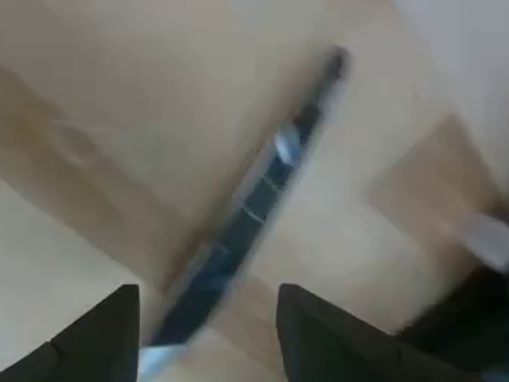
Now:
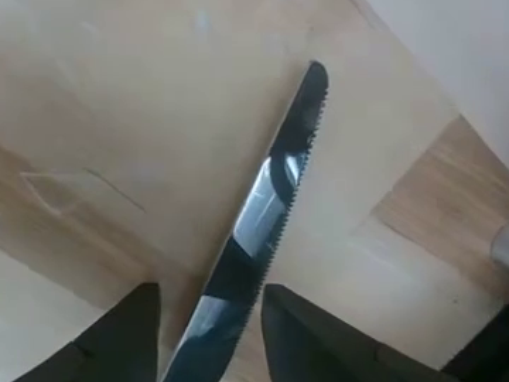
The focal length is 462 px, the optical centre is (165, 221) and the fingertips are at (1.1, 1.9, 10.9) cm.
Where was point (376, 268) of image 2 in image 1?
[357, 240]
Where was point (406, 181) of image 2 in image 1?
[397, 167]
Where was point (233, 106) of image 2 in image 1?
[258, 83]
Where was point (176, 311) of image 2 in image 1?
[173, 259]
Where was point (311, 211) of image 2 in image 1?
[309, 184]
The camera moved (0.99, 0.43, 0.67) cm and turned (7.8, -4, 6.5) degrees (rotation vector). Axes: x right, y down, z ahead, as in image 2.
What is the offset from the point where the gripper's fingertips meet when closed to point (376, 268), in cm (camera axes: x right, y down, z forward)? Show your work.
Match in image 1: (357, 240)
Lens distortion: small
Corrected for the turn = (357, 240) rotated by (-7.8, 4, -6.5) degrees = (403, 280)
Shift in x = 403 - 376 = 27 px
Pixels from centre = 403 - 165 = 238 px
Depth = (focal length · move right - pixels from centre · move ahead) / shift = (462 · 0.99 - 238 · 0.67) / 27 = (457.38 - 159.46) / 27 = 297.92 / 27 = 11.0 cm
Right of the camera = (x - centre x) · depth / focal length = (376 - 165) · 11.0 / 462 = 5.0 cm
Down from the camera = (y - centre y) · depth / focal length = (268 - 221) · 11.0 / 462 = 1.1 cm
Offset = (right, down, depth) - fingertips = (5.0, 1.1, 11.0) - (1.1, 1.9, 10.9) = (3.9, -0.8, 0.1) cm
Between the fingers? maybe
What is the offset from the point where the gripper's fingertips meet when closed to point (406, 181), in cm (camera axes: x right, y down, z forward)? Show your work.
Match in image 1: (397, 167)
Lens distortion: small
Corrected for the turn = (397, 167) rotated by (-7.8, 4, -6.5) degrees = (432, 201)
Shift in x = 432 - 406 = 26 px
Pixels from centre = 432 - 165 = 267 px
Depth = (focal length · move right - pixels from centre · move ahead) / shift = (462 · 0.99 - 267 · 0.67) / 26 = (457.38 - 178.89) / 26 = 278.49 / 26 = 10.7 cm
Right of the camera = (x - centre x) · depth / focal length = (406 - 165) · 10.7 / 462 = 5.6 cm
Down from the camera = (y - centre y) · depth / focal length = (181 - 221) · 10.7 / 462 = -0.9 cm
Offset = (right, down, depth) - fingertips = (5.6, -0.9, 10.7) - (1.1, 1.9, 10.9) = (4.5, -2.8, -0.2) cm
Between the fingers? no
